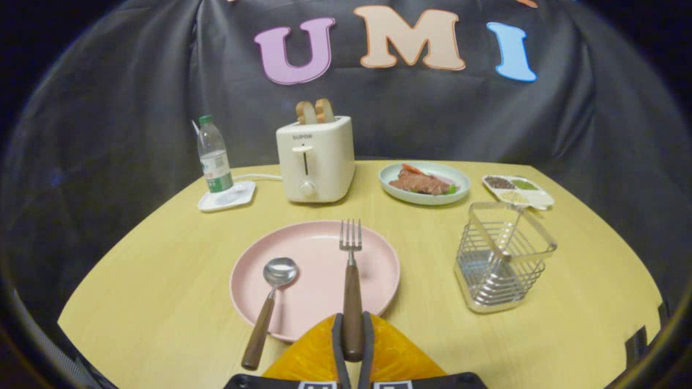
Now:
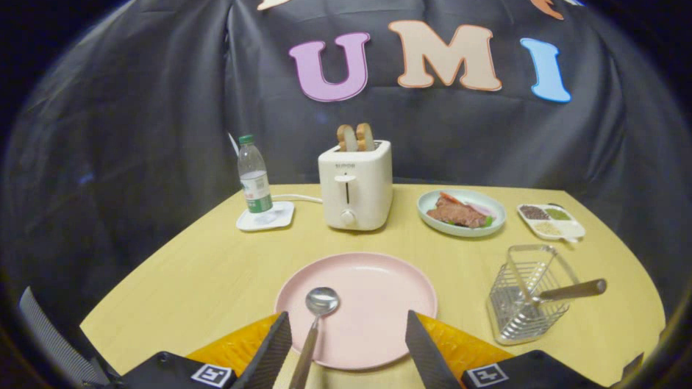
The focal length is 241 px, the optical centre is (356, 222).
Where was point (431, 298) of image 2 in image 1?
[393, 264]
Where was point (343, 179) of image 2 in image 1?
[301, 150]
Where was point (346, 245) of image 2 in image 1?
[306, 217]
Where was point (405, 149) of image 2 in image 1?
[368, 128]
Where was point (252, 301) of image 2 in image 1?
[211, 277]
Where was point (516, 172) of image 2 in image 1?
[481, 148]
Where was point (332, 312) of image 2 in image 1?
[290, 282]
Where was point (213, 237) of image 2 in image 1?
[176, 220]
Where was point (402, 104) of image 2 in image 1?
[365, 85]
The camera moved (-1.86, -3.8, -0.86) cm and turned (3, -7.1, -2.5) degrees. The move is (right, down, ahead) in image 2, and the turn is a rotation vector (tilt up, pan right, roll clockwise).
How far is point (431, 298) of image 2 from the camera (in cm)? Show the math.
In image 1: (393, 264)
Lens distortion: too large to triangulate
Depth by eye ≈ 28.5 cm
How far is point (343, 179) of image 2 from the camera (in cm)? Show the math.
In image 1: (301, 150)
Lens distortion: too large to triangulate
Depth by eye ≈ 42.2 cm
